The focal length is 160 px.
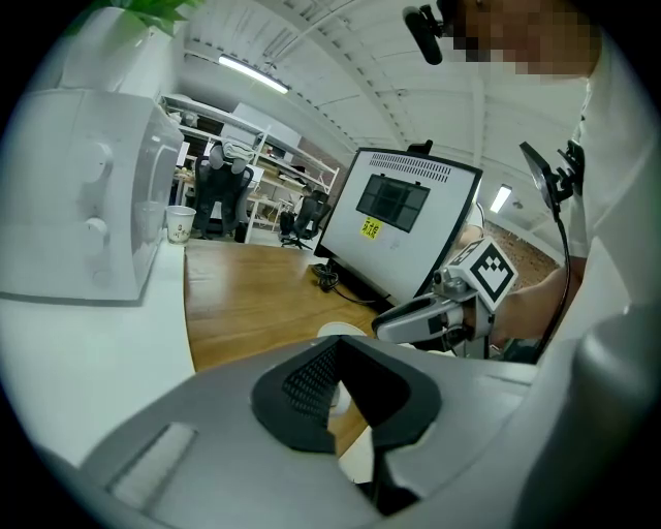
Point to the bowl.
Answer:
(336, 332)

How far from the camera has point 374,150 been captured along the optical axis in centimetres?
46.5

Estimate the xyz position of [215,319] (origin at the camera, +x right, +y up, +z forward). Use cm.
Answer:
(-19.9, -9.6, 21.8)

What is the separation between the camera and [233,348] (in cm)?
19.4

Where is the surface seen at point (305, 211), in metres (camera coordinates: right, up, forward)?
(-0.445, 0.815, 2.360)

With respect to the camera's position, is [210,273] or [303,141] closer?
[210,273]

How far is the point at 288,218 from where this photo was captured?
2.821 m

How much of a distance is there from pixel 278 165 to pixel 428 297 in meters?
3.338

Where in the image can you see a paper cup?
(181, 224)

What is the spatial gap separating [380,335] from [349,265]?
343 millimetres

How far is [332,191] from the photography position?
12.645 ft

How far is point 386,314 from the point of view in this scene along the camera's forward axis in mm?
210

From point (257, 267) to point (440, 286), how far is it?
43.5 centimetres

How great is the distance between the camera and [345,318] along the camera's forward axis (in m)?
0.384

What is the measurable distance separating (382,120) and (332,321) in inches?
124.13

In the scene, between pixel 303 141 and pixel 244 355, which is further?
pixel 303 141

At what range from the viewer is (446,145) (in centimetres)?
199.2

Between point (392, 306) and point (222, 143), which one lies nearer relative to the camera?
point (392, 306)

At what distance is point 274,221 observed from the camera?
3.237 m
